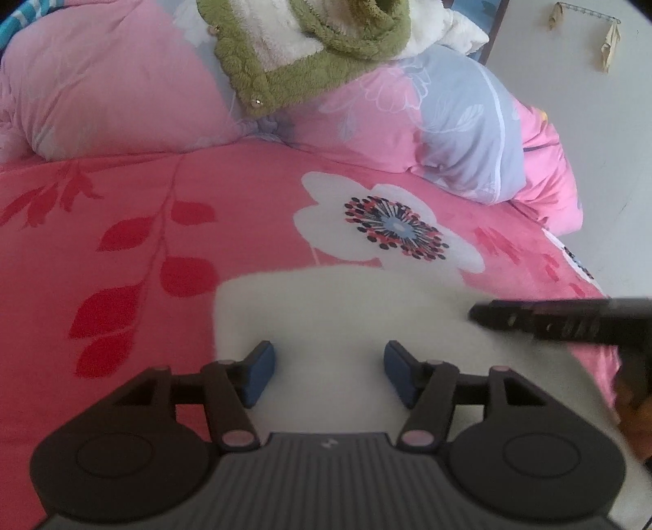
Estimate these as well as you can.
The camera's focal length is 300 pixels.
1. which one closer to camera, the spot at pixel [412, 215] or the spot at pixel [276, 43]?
the spot at pixel [276, 43]
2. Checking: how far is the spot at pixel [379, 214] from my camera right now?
approximately 37.3 centimeters
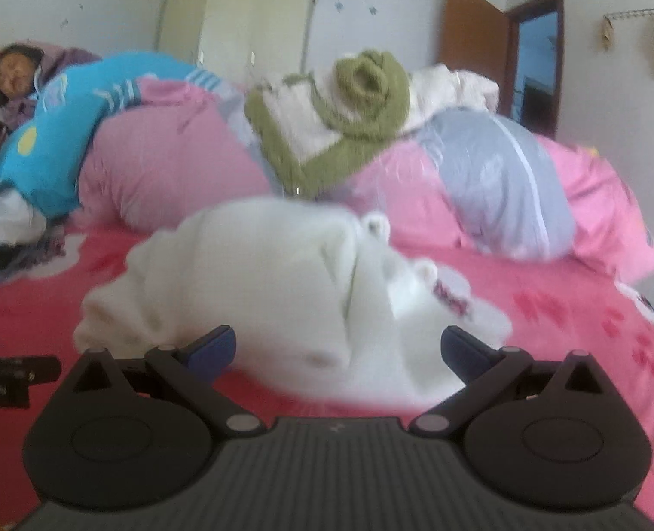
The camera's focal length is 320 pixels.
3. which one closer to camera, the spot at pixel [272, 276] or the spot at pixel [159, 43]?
the spot at pixel [272, 276]
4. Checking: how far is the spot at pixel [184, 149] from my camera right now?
approximately 45.8 centimeters
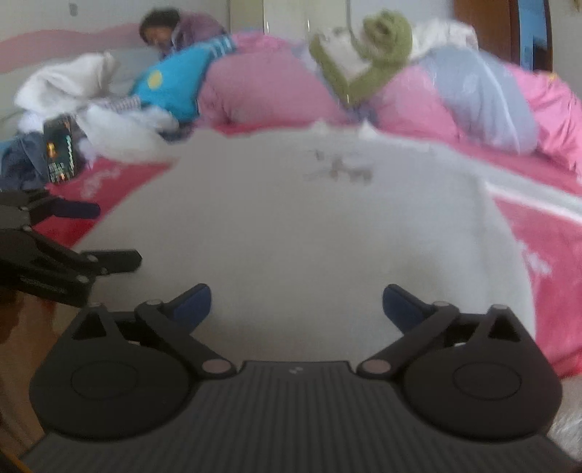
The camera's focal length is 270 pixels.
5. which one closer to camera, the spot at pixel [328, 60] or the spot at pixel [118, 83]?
the spot at pixel [328, 60]
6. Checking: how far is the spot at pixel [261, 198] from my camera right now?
approximately 31.4 centimeters
